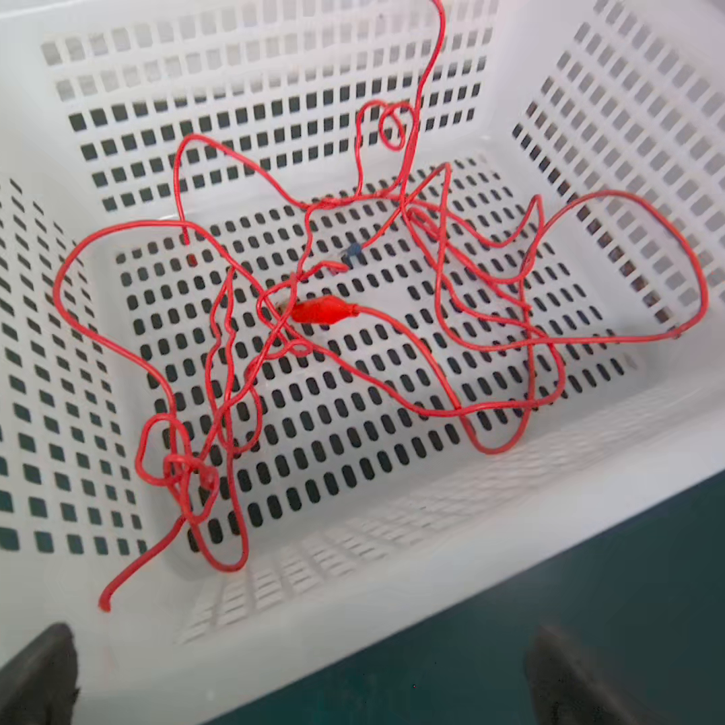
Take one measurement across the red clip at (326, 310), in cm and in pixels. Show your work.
Physical span ≈ 3.7 cm
Edges: (292, 310), (359, 310)
Span in the image = 359 - 292 = 67 px
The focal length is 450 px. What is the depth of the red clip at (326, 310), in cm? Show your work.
Depth = focal length · physical span / span in the image = 450 · 3.7 / 67 = 24.9 cm
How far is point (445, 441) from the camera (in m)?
0.230
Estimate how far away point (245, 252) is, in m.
0.280
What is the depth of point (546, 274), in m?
0.274
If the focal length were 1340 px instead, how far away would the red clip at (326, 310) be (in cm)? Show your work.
Depth = focal length · physical span / span in the image = 1340 · 3.7 / 67 = 74.0 cm
